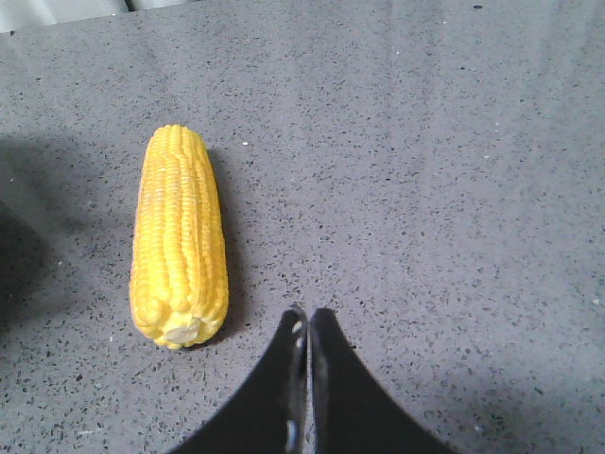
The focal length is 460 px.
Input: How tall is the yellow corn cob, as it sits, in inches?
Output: It stands 1.9 inches high.
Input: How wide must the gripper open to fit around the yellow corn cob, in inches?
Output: Roughly 1.9 inches.
